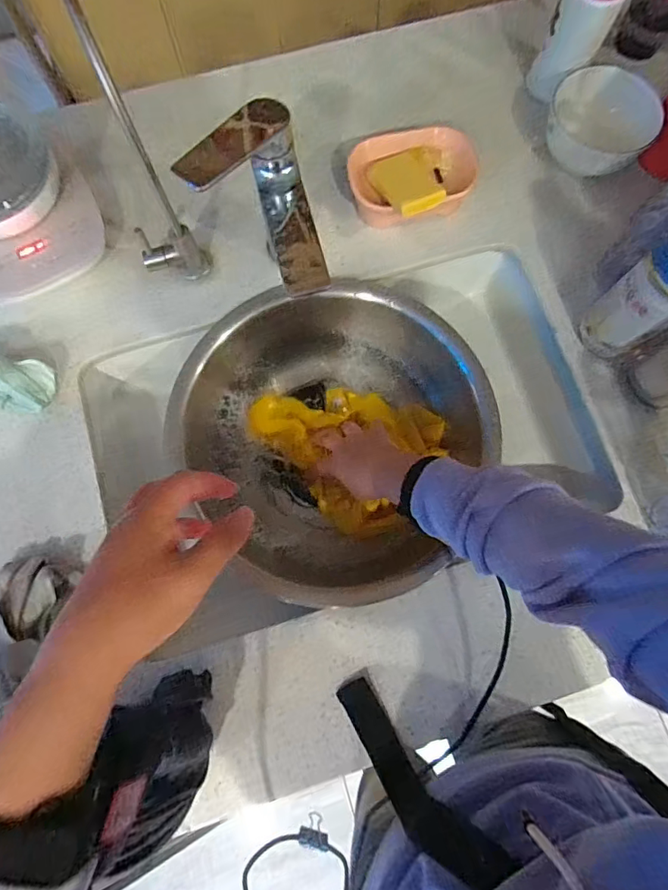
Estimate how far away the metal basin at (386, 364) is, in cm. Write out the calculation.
Edges: (165, 438), (503, 441)
Actual size ≈ 40.2 cm
Size in pixels = √((503 − 165)² + (441 − 438)²) = 338 px
Focal length ≈ 480 px
Depth = focal length × actual size / size in pixels = 480 × 40.2 / 338 = 57.1 cm
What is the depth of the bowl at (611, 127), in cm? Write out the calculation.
Edges: (547, 121), (663, 121)
Actual size ≈ 13.8 cm
Size in pixels = 663 − 547 = 116 px
Depth = focal length × actual size / size in pixels = 480 × 13.8 / 116 = 57.1 cm
